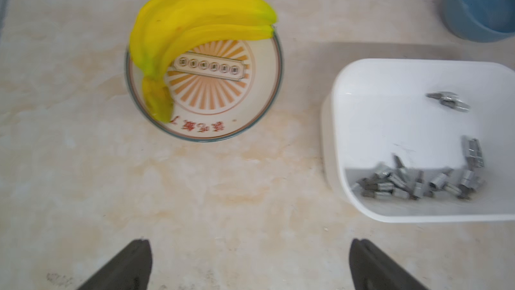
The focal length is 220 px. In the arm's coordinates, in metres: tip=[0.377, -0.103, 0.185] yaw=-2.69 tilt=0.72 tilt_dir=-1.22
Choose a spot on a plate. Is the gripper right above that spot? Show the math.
Plate: at (261, 106)
Going straight down, the gripper lands at: (229, 200)
Error right in the picture: about 0.040 m
Error up in the picture: about 0.107 m
Picture right, in the arm's axes = (cos(yaw), sin(yaw)) = (cos(-2.69), sin(-2.69)) = (-0.900, -0.436)
Picture up, in the arm's axes = (-sin(yaw), cos(yaw)) = (0.436, -0.900)
Move = error right * picture right + error up * picture up = 0.040 * (-0.900, -0.436) + 0.107 * (0.436, -0.900) = (0.011, -0.114) m
New position = tip + move = (0.377, -0.103) + (0.011, -0.114) = (0.388, -0.217) m
Distance to move = sqrt(0.011^2 + (-0.114)^2) = 0.115 m
Lined up (within 0.02 m)? 0.115 >= 0.02, so no
